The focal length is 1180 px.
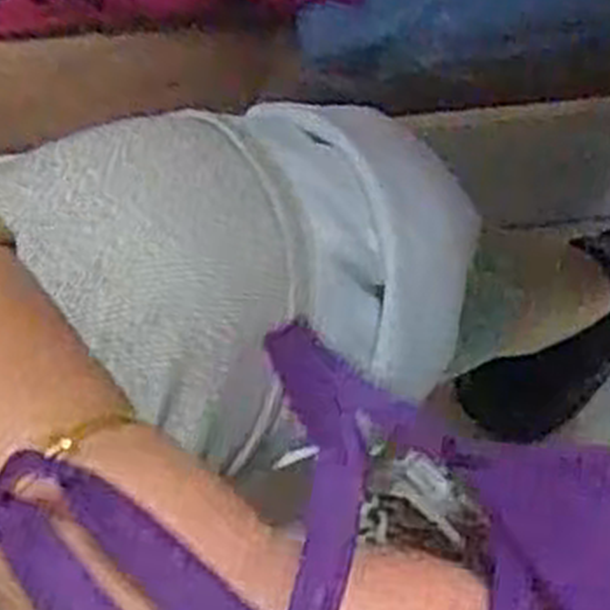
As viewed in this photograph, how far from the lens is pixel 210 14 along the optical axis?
31.11 inches

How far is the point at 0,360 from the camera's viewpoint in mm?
331

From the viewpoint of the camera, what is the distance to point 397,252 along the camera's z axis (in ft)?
1.613

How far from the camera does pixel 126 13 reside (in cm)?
79.5

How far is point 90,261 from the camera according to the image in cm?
41.3

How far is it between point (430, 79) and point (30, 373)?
0.516m

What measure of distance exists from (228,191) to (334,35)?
0.384m

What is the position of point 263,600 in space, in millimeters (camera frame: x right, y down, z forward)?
(-9, 67, 278)

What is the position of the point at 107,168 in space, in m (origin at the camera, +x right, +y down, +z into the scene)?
(-0.070, -0.050, 0.433)

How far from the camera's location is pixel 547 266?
28.97 inches

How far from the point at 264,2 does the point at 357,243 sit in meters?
0.363

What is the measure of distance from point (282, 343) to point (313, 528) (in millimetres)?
56

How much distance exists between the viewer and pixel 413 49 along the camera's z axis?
791 mm

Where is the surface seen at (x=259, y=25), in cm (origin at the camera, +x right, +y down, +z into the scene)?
(-3.0, -18.9, 79.4)

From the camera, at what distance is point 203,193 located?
1.427 feet

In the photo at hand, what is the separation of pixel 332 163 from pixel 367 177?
0.051ft

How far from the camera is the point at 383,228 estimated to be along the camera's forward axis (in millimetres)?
486
